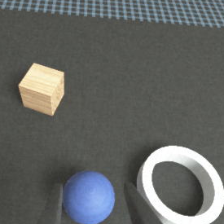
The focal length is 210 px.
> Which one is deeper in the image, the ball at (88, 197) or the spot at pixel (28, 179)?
spot at pixel (28, 179)
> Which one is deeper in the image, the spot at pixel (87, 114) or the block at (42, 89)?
spot at pixel (87, 114)
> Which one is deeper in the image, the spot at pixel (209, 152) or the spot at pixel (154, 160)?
spot at pixel (209, 152)
